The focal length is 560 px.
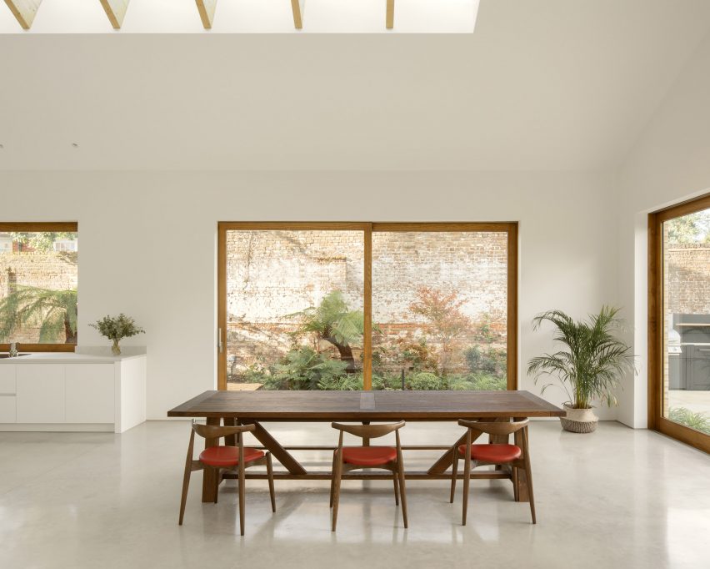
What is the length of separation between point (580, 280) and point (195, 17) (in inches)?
192

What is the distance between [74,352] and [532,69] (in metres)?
5.86

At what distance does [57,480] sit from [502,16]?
5.15 metres

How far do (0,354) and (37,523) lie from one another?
12.1ft

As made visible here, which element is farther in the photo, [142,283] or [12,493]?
[142,283]

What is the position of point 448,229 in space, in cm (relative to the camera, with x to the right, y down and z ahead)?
(111, -66, 667)

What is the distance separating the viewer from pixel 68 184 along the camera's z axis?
6.58 meters

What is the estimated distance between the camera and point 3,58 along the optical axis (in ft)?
16.6

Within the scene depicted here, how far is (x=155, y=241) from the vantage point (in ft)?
21.6

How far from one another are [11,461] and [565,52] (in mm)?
6055

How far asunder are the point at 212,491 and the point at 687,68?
5354mm

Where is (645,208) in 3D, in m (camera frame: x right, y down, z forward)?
(3.02, -0.79, 5.83)

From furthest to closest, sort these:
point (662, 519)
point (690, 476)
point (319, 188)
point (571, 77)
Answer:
1. point (319, 188)
2. point (571, 77)
3. point (690, 476)
4. point (662, 519)

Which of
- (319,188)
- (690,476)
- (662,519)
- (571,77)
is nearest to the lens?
(662,519)

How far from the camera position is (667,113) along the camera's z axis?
542cm

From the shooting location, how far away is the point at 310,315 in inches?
264

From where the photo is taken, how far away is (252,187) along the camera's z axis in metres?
6.57

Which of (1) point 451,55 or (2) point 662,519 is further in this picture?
(1) point 451,55

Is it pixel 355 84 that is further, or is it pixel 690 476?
pixel 355 84

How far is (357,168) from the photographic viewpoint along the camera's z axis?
21.4 ft

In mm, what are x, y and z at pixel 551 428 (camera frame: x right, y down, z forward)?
(2123, 1555, 6074)

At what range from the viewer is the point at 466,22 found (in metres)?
4.82

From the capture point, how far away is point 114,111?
5715 millimetres
